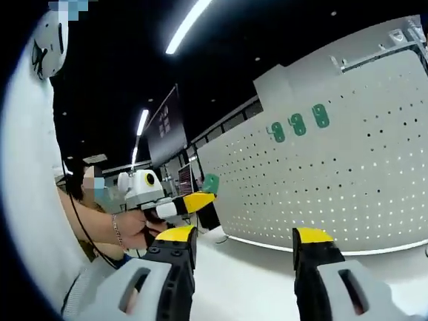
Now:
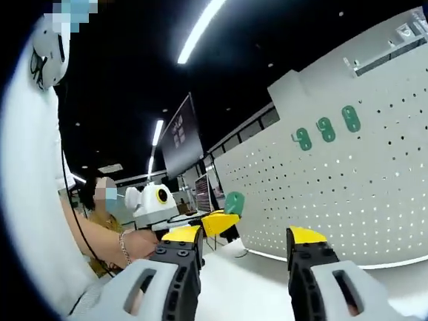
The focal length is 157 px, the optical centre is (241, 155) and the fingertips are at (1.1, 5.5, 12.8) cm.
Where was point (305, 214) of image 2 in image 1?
[279, 200]
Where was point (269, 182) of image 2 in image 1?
[246, 170]
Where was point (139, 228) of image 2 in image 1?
[129, 209]
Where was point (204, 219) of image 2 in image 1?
[185, 197]
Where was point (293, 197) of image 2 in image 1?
[268, 185]
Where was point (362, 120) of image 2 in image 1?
[331, 117]
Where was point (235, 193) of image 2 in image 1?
[212, 176]
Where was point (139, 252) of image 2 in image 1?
[129, 229]
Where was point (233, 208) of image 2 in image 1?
[209, 188]
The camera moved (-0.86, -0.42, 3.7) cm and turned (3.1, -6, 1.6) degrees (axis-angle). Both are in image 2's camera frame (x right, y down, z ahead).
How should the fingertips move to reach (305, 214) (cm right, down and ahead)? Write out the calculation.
In image 1: (279, 200)
Lens distortion: too large to triangulate
Depth ≈ 31.0 cm
Right of the camera ≈ 14.1 cm
Down from the camera ≈ 13.0 cm
From the fingertips = (right, down, depth) - fingertips = (14.1, 13.0, 31.0) - (1.1, 5.5, 12.8) = (13.0, 7.5, 18.2) cm
If I closed now, would that point be between the fingertips? no
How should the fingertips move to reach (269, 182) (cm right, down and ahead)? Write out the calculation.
In image 1: (246, 170)
Lens distortion: small
Without the rotation = (246, 170) rotated by (-3.1, 6, -1.6) degrees = (263, 178)
Disparity in x = 263 - 269 = -6 px, too small to triangulate
Depth ≈ 38.2 cm
Right of the camera = (x - centre x) * depth / focal length = (269 - 241) * 38.2 / 157 = 6.8 cm
Down from the camera = (y - centre y) * depth / focal length = (182 - 155) * 38.2 / 157 = 6.6 cm
From the fingertips = (right, down, depth) - fingertips = (6.8, 6.6, 38.2) - (1.1, 5.5, 12.8) = (5.7, 1.1, 25.4) cm
If I closed now, would that point be between the fingertips? no
